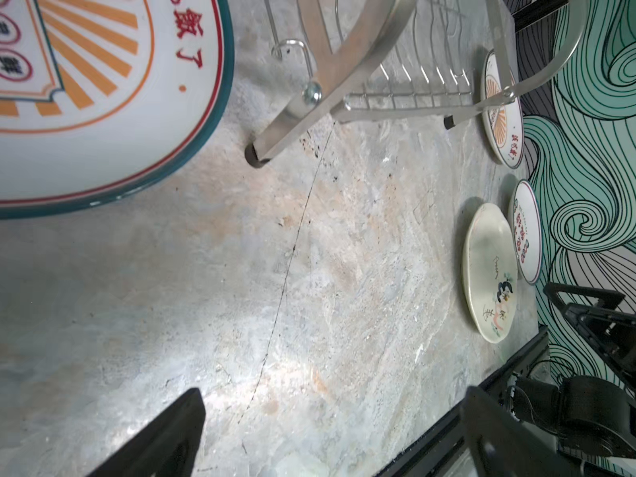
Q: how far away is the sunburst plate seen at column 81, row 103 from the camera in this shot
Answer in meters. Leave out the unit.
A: 0.135
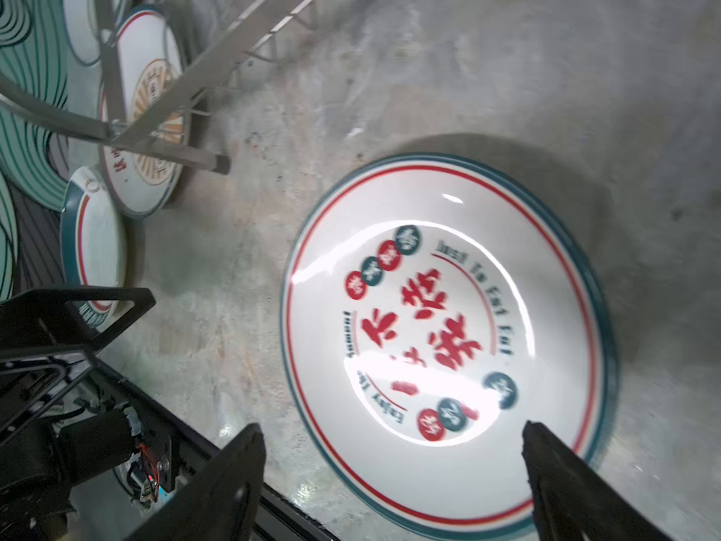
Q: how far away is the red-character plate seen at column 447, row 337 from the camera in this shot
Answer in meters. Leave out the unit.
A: 0.178
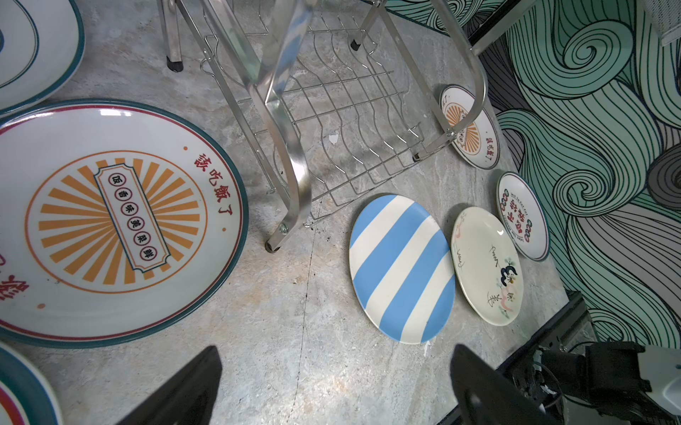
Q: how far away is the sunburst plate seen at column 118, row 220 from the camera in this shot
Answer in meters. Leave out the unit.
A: 0.214
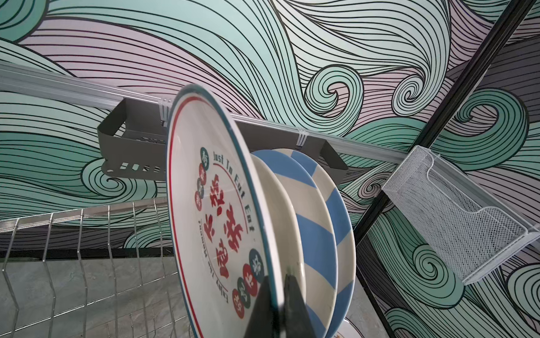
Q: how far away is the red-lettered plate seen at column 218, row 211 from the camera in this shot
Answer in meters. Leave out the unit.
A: 0.150
